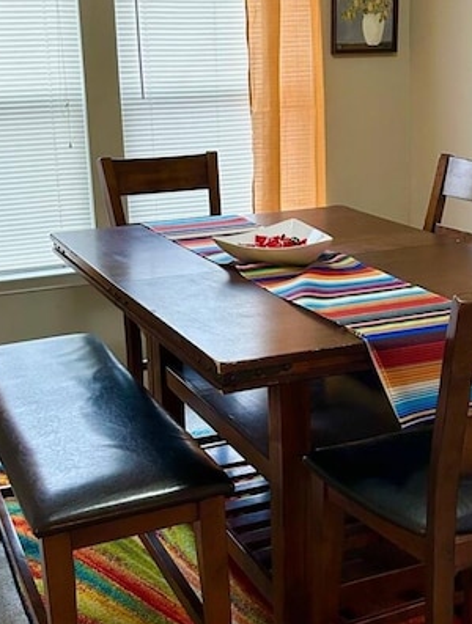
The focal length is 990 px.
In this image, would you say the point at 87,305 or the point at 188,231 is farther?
the point at 87,305

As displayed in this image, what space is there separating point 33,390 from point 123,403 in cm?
26

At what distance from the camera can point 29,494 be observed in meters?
1.94

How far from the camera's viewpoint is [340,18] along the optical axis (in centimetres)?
408

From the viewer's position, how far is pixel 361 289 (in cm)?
222

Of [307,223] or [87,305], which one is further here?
[87,305]

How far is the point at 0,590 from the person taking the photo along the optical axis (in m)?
2.68

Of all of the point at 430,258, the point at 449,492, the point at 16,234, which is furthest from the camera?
the point at 16,234

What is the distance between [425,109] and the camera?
4.22 m

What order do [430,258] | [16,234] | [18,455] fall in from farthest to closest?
[16,234] > [430,258] > [18,455]

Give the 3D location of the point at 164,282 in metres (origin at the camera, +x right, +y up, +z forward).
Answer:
(-0.17, 0.07, 2.40)

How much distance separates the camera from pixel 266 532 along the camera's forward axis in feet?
8.42

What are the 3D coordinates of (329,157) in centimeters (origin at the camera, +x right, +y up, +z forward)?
(40, 66, 420)

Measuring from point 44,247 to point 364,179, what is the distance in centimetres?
140

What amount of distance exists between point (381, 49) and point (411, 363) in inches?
105

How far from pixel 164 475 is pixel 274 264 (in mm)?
716

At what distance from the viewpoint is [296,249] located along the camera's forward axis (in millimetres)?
2406

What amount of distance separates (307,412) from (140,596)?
2.63 feet

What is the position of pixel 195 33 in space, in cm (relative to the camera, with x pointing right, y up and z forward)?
(-16, 111, 392)

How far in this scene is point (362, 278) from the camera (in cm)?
231

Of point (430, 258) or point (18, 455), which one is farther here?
point (430, 258)

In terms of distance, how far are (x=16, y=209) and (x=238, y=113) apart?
98 cm

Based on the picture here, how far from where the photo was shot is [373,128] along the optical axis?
4262 mm
